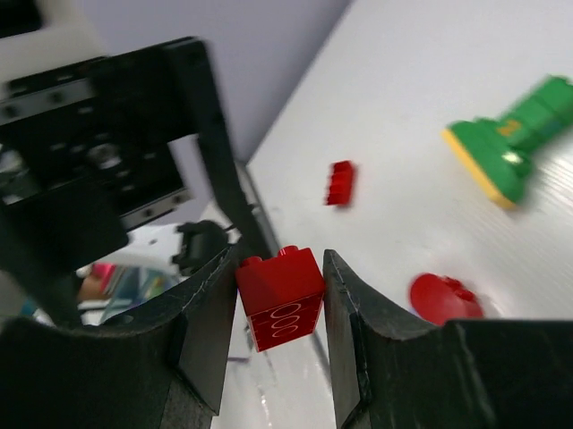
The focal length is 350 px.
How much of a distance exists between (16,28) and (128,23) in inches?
19.93

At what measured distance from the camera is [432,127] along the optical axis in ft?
1.33

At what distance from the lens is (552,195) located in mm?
290

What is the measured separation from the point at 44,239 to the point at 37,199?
0.02m

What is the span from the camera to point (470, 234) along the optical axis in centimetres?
33.6

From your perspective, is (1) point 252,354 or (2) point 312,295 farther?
(1) point 252,354

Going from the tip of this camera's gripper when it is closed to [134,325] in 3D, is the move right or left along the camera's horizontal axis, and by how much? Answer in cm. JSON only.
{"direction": "left", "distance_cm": 2.6}

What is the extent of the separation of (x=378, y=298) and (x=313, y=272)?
0.152 ft

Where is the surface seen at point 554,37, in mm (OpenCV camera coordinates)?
(243, -164, 324)

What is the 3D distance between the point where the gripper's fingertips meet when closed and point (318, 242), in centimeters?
36.2

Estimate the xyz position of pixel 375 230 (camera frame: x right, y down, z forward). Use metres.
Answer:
(0.100, 0.021, 0.430)

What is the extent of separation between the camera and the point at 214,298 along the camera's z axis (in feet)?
0.33

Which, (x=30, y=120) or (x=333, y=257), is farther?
(x=30, y=120)

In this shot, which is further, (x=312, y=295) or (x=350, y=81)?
(x=350, y=81)

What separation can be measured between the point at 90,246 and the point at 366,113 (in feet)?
1.34

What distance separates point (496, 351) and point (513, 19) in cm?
44.6

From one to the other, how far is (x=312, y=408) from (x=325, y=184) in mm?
303

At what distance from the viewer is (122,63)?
169 mm

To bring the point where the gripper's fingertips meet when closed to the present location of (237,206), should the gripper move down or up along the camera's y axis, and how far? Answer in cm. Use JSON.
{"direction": "up", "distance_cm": 2.2}

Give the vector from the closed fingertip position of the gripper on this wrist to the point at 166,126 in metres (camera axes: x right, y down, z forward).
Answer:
(-0.065, -0.066, 0.045)

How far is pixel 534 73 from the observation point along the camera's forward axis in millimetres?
329

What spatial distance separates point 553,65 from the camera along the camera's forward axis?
1.041ft

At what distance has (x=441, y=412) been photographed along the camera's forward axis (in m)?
0.03

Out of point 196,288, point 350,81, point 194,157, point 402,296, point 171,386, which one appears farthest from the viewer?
point 194,157

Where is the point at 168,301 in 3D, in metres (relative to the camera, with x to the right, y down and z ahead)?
(-0.031, 0.022, 0.088)

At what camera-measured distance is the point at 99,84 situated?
0.556ft

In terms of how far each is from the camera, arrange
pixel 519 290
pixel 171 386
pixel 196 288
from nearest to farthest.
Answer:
1. pixel 171 386
2. pixel 196 288
3. pixel 519 290
